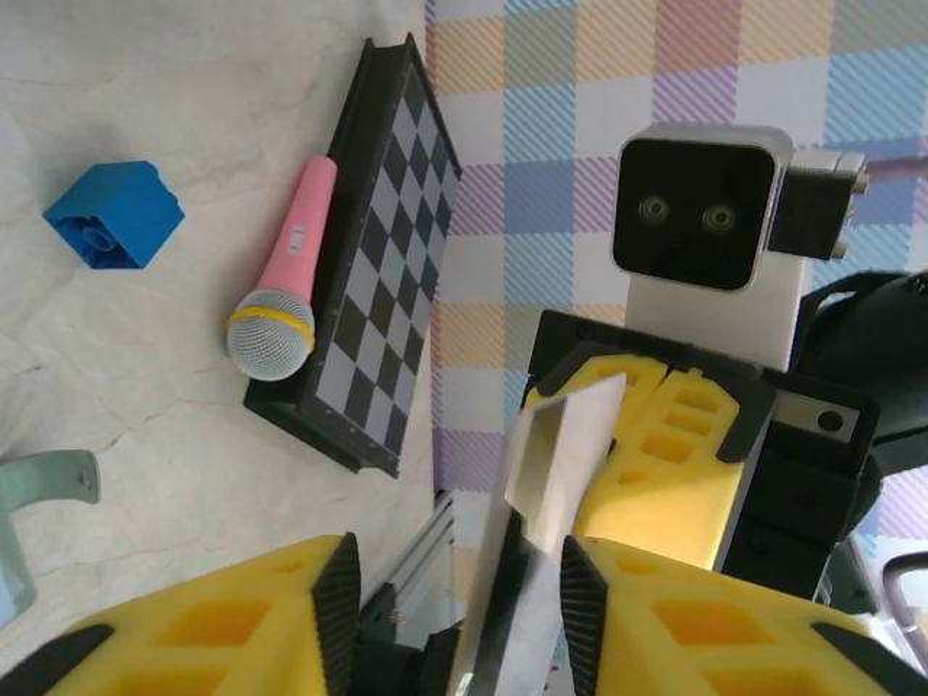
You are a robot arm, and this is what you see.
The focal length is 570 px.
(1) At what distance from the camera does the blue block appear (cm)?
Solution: 24.1
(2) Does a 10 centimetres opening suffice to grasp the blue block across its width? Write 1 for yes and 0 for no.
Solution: 1
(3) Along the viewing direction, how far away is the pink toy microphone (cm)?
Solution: 33.3
